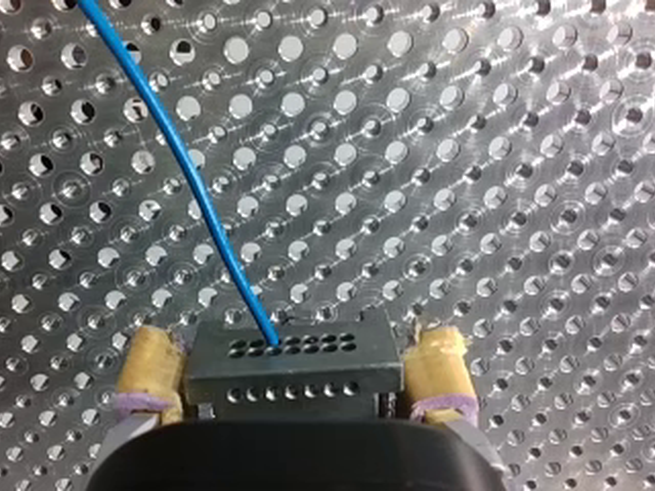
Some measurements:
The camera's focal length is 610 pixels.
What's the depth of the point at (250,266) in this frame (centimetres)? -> 27.2 centimetres
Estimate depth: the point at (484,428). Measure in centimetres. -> 31.7 centimetres
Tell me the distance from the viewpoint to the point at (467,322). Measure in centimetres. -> 29.3 centimetres
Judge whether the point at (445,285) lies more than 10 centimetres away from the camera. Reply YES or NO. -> YES
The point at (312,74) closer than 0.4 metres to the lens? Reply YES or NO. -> YES
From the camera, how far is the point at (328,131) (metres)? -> 0.254 metres
